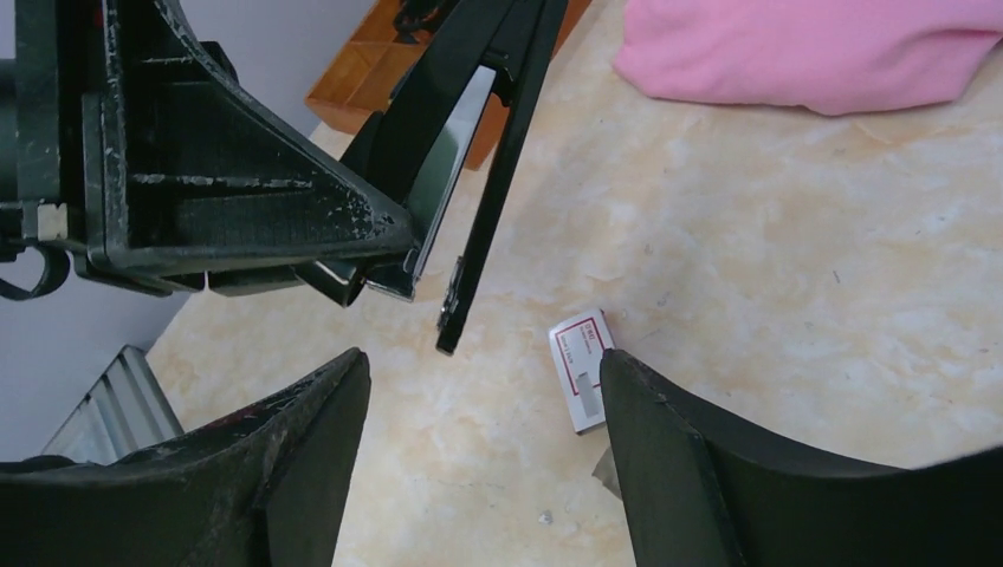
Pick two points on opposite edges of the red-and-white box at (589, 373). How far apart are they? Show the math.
Physical span ≈ 6.5 cm
Endpoints: (573, 318), (604, 420)
Span in pixels = √((604 − 573)² + (420 − 318)²) = 107 px
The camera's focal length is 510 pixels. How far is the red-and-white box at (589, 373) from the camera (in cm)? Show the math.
Distance from the camera = focal length × physical span ÷ span in pixels = 510 × 6.5 ÷ 107 = 31.0 cm
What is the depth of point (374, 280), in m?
0.184
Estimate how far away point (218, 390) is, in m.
0.493
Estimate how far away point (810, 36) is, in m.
0.297
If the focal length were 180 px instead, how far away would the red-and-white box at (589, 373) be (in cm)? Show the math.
Distance from the camera = focal length × physical span ÷ span in pixels = 180 × 6.5 ÷ 107 = 10.9 cm
